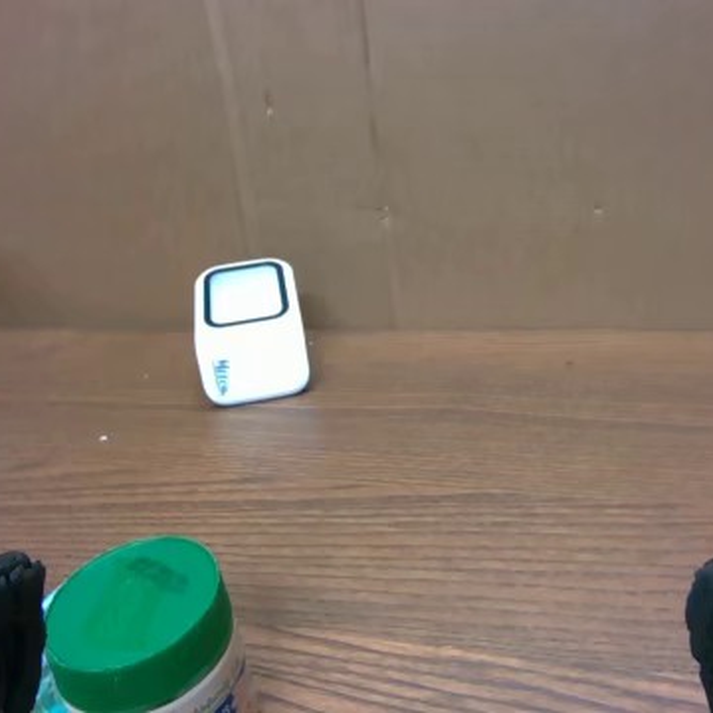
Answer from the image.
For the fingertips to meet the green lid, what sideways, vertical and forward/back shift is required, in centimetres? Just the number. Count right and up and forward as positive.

(-8.7, -11.1, 9.5)

